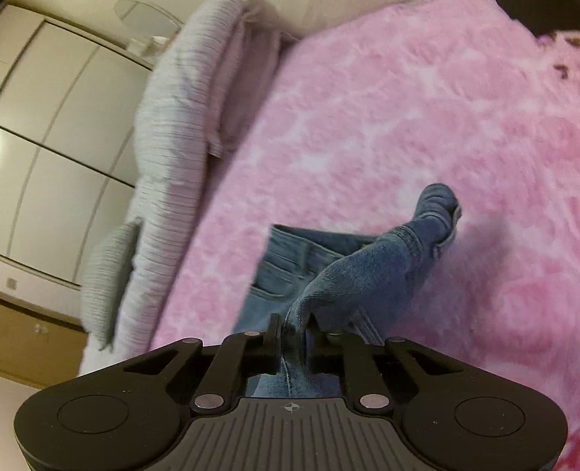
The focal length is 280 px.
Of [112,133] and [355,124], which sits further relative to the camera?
[112,133]

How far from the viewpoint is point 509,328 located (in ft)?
0.581

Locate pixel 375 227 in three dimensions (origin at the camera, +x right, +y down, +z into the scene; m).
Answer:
(0.102, -0.011, 0.327)

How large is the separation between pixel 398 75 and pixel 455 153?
0.191 metres

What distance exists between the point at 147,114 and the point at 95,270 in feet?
1.724

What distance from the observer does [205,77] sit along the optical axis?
1.942 feet

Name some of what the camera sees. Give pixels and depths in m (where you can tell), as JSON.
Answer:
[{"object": "pink fleece blanket", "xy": [367, 123], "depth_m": 0.393}, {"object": "jeans", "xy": [288, 263]}]

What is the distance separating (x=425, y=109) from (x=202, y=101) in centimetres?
51.2

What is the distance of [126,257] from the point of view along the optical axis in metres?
0.748

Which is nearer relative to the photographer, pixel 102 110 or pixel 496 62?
pixel 496 62

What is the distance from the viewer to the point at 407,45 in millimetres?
371

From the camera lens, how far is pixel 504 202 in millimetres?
214

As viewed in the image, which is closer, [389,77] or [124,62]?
[389,77]

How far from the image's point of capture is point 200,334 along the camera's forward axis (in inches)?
21.04

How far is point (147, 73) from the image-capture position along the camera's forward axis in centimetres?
157.2

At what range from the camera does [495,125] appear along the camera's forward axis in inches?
9.29

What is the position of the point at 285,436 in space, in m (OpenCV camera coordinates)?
(-0.001, 0.039, 0.045)

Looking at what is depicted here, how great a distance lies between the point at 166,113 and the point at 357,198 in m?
0.515
